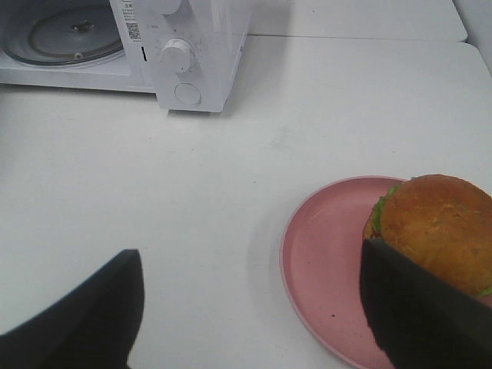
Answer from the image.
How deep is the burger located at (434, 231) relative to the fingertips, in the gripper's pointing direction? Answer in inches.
6.1 in

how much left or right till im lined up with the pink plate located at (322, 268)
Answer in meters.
0.080 m to the right

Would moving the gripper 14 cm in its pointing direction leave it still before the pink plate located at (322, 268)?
Yes

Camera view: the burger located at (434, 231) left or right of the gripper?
Right

